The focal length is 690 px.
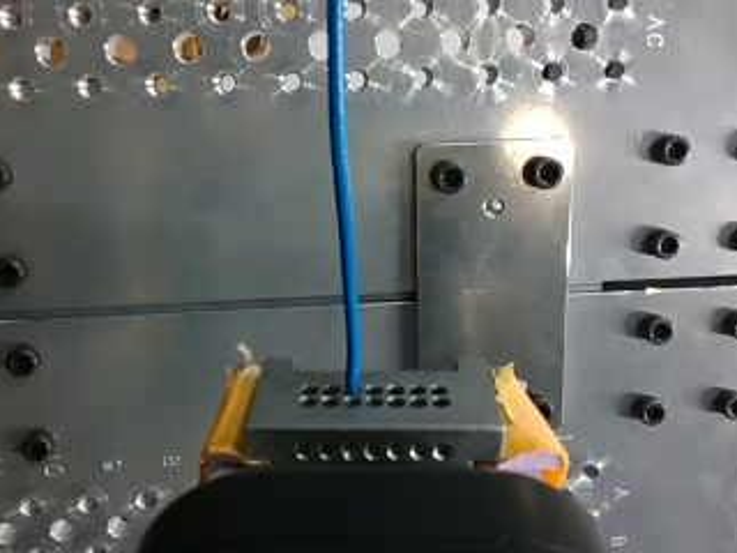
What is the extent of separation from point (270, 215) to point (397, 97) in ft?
0.177

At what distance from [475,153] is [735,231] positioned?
0.308 feet

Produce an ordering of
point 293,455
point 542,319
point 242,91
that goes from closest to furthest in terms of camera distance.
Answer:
1. point 293,455
2. point 242,91
3. point 542,319

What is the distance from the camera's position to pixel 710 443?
0.834 feet

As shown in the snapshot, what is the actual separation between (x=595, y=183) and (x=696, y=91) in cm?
4.1

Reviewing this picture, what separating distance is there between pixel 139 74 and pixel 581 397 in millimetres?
180

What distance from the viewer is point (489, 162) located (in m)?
0.219

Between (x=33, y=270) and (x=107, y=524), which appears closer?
(x=33, y=270)

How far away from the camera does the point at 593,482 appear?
25.4 centimetres

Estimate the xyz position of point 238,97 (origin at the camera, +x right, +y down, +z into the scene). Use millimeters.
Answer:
(-40, -54, 212)

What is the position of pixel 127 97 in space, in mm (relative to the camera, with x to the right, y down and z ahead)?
(-72, -54, 210)

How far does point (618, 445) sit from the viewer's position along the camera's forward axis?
0.825 ft

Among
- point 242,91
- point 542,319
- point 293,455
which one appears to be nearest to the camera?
point 293,455

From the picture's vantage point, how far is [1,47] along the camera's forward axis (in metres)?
0.204

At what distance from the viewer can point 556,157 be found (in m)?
0.220

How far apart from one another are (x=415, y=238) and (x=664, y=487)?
0.134m

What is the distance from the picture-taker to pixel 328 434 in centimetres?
10.7

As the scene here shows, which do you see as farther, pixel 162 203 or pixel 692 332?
pixel 692 332

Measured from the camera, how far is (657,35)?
218 millimetres

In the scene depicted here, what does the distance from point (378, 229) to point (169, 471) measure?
112mm

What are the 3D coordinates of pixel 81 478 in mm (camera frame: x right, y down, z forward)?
(-99, 70, 238)

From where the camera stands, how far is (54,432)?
233 mm

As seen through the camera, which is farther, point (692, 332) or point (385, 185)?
point (692, 332)
